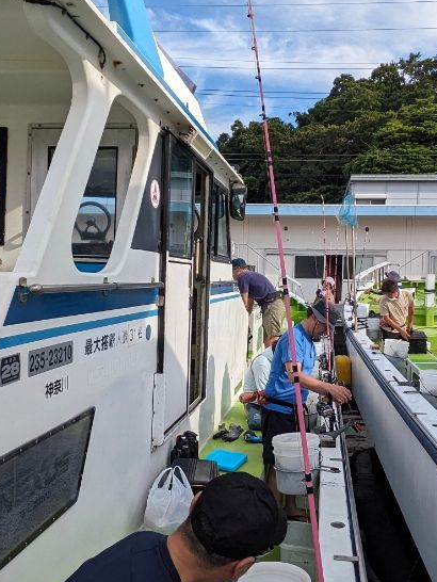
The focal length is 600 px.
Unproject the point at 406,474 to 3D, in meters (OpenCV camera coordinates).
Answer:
(1.48, 1.43, 4.62)

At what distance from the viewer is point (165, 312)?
13.1ft

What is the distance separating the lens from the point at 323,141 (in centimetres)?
4210

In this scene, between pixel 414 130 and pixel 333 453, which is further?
pixel 414 130

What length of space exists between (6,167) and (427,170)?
120 feet

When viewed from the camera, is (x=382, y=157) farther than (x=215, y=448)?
Yes

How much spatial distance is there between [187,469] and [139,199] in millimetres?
1782

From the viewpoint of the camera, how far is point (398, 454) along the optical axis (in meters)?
4.99

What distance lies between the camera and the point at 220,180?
19.2ft

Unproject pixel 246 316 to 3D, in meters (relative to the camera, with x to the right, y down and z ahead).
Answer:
(0.41, 0.34, 8.15)

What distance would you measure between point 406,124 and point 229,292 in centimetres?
3701

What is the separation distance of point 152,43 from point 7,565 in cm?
307

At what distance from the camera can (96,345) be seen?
2.92m

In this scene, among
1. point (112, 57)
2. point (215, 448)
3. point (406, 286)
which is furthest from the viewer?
point (406, 286)

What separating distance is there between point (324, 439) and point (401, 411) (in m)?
0.82

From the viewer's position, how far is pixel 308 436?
3918 mm

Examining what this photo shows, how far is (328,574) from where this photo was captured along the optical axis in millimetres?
2627

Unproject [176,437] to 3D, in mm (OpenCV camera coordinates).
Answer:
(-280, 1032, 4311)

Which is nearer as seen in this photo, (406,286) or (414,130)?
(406,286)

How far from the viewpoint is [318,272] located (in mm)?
22800

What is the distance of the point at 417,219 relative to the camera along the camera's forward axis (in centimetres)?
2267

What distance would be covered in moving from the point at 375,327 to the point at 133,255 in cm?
656

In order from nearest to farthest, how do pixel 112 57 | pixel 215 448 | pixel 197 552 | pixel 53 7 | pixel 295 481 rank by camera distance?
pixel 197 552, pixel 53 7, pixel 112 57, pixel 295 481, pixel 215 448
